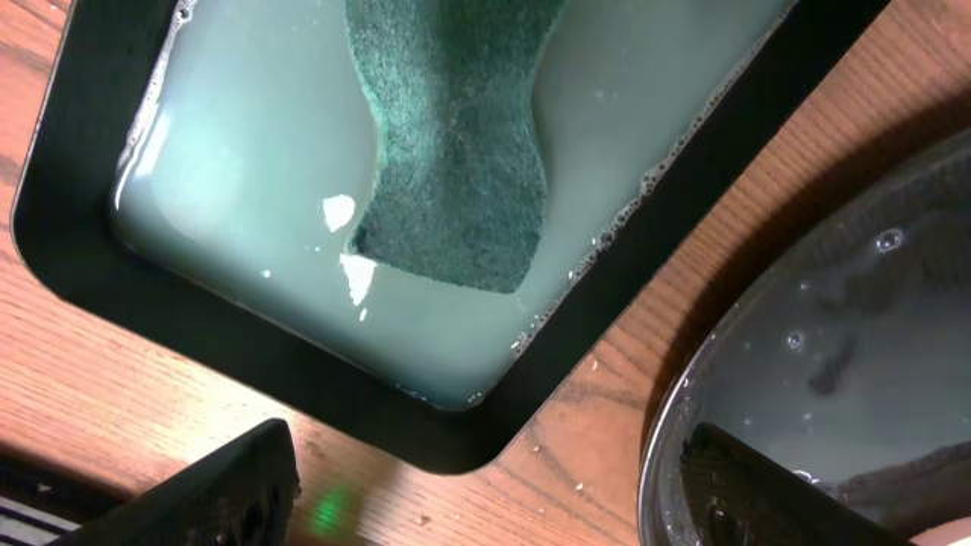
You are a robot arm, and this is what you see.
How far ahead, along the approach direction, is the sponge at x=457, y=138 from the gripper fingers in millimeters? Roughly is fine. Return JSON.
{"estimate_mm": 97}
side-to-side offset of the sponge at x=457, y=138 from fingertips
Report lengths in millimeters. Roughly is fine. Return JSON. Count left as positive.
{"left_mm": 10}
